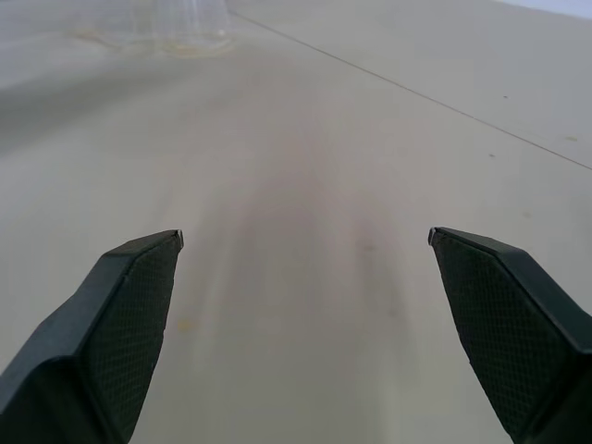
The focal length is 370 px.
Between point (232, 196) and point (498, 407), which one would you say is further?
point (232, 196)

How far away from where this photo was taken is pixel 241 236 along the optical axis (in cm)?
17.8

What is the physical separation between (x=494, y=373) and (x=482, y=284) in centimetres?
1.8

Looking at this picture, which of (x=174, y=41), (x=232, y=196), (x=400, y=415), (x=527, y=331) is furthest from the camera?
(x=174, y=41)

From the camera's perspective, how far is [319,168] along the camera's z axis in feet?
0.720

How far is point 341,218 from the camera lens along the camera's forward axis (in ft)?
0.626

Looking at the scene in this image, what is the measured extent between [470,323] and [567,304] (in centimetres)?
2.3

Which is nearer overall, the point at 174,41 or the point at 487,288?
the point at 487,288

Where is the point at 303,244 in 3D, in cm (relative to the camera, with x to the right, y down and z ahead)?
(0.6, 1.1, 17.7)

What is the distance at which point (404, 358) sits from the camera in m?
0.134

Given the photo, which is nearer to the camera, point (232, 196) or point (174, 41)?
point (232, 196)

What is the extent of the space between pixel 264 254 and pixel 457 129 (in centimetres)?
18.5

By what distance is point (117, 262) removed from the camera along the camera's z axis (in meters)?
0.072

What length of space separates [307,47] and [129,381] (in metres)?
0.349

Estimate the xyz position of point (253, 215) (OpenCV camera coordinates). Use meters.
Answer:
(-0.019, -0.003, 0.189)

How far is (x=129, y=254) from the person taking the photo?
0.075 metres

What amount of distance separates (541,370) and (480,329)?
0.017 meters

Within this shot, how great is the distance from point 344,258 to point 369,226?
0.026 meters

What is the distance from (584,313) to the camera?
0.060m

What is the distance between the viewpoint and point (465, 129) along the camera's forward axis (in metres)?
0.268

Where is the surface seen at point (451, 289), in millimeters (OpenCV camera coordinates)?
(40, 17, 91)

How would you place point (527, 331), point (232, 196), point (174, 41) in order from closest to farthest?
point (527, 331), point (232, 196), point (174, 41)

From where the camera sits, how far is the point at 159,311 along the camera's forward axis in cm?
8.5
